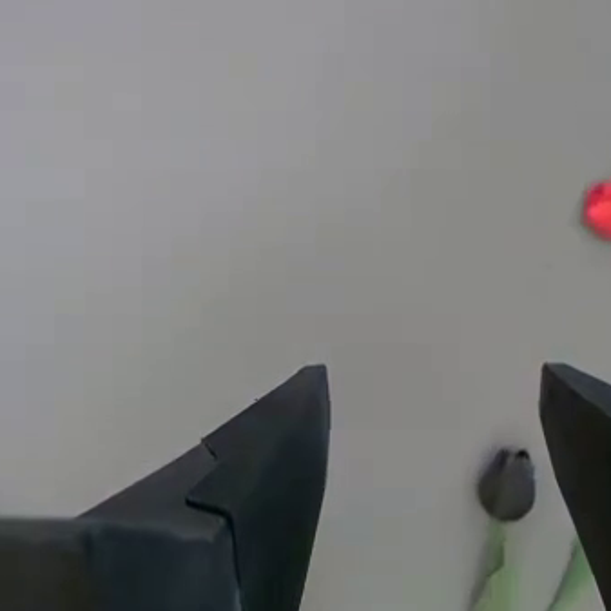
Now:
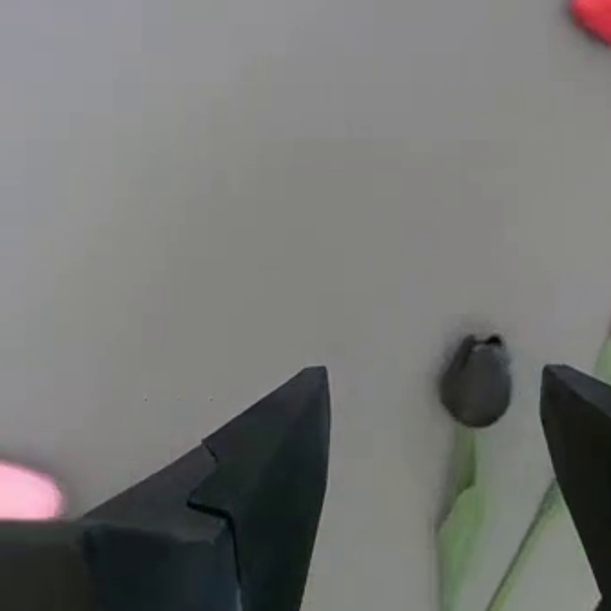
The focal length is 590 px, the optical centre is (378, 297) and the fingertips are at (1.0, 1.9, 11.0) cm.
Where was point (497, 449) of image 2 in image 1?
[524, 539]
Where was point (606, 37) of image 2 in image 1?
[609, 237]
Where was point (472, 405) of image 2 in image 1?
[505, 504]
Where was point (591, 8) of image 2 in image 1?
[598, 217]
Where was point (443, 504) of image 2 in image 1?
[477, 583]
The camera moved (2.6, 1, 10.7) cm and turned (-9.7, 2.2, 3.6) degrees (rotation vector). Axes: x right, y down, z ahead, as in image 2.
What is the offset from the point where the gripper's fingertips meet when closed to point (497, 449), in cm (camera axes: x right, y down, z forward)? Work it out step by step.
In image 1: (524, 539)
Lens distortion: small, but the shift is too small to rely on once the turn is undone
Depth by eye ≈ 32.2 cm
Right of the camera = (x - centre x) × depth / focal length = (497 - 378) × 32.2 / 590 = 6.5 cm
Down from the camera = (y - centre y) × depth / focal length = (449 - 297) × 32.2 / 590 = 8.3 cm
Offset = (right, down, depth) - fingertips = (6.5, 8.3, 32.2) - (1.0, 1.9, 11.0) = (5.5, 6.4, 21.2) cm
Is that point where the fingertips would close? no
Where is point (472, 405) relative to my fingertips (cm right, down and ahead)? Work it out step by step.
In image 1: (505, 504)
Lens distortion: small, but the shift is too small to rely on once the turn is undone
Depth by eye ≈ 27.7 cm
Right of the camera = (x - centre x) × depth / focal length = (472 - 378) × 27.7 / 590 = 4.4 cm
Down from the camera = (y - centre y) × depth / focal length = (405 - 297) × 27.7 / 590 = 5.1 cm
Offset = (right, down, depth) - fingertips = (4.4, 5.1, 27.7) - (1.0, 1.9, 11.0) = (3.4, 3.2, 16.7) cm
Is that point where the fingertips would close? no
